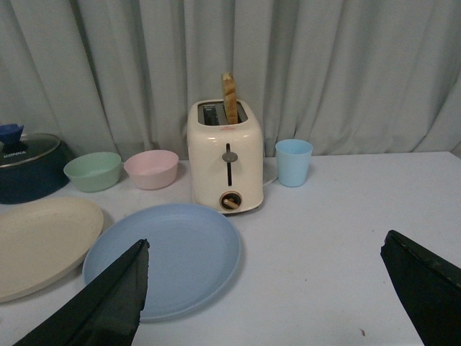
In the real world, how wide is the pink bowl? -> 113 millimetres
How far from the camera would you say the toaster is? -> 457 millimetres
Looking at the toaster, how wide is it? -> 125 millimetres
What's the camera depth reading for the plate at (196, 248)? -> 460 millimetres
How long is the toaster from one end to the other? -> 192 millimetres
